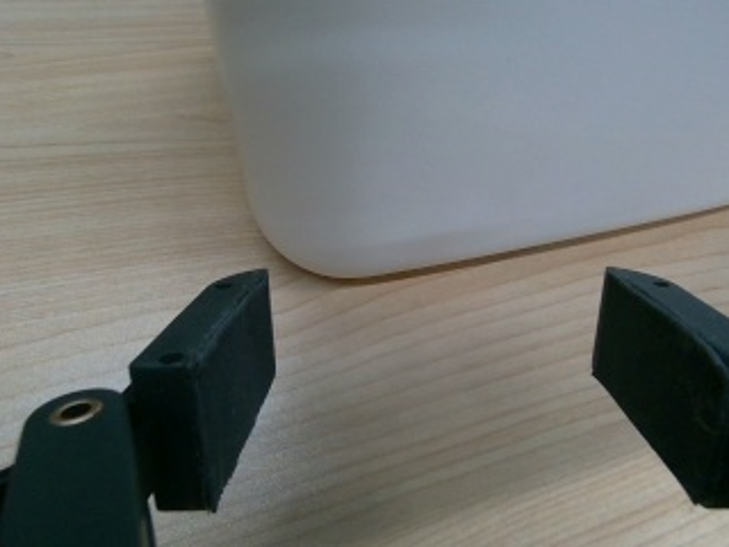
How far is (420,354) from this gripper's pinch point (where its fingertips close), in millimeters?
54

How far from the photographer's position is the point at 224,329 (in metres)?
0.079

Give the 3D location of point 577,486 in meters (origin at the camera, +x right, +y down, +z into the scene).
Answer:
(0.062, 0.062, 0.141)

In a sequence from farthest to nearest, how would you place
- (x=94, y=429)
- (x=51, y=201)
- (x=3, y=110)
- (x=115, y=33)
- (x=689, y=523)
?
1. (x=115, y=33)
2. (x=3, y=110)
3. (x=51, y=201)
4. (x=689, y=523)
5. (x=94, y=429)

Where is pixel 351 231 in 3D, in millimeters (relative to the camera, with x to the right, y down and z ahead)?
(-3, -12, 144)

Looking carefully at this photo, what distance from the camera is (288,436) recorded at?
0.469 ft

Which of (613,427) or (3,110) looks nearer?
(613,427)

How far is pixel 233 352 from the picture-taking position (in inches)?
3.21

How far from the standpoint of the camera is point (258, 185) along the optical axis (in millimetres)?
145

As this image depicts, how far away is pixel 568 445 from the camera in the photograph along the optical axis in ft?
0.486

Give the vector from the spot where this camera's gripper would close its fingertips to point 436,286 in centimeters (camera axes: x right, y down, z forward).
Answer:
(1.1, -0.2, 6.6)

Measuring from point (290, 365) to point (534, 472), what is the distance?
0.080 m

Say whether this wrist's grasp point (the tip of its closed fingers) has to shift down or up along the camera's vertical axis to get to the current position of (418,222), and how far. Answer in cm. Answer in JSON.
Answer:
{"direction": "up", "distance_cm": 2.2}

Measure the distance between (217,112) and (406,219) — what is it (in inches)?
4.87

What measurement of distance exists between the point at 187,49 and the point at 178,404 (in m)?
0.229

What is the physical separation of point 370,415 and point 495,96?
0.095m

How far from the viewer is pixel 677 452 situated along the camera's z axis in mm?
76

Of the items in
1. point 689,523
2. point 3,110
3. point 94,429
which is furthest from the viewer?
point 3,110

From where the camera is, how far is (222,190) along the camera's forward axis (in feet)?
0.641

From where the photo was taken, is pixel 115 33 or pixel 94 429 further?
pixel 115 33

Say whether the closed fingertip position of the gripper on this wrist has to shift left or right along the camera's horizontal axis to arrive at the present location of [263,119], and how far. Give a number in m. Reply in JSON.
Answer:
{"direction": "left", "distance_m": 0.040}

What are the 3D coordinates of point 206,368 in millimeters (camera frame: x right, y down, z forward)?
(-22, 13, 71)

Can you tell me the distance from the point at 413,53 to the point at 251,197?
0.077m

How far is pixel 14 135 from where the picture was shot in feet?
0.659

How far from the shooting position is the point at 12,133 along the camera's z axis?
201mm

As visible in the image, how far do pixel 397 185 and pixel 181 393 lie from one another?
0.081m

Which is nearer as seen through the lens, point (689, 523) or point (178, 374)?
point (178, 374)
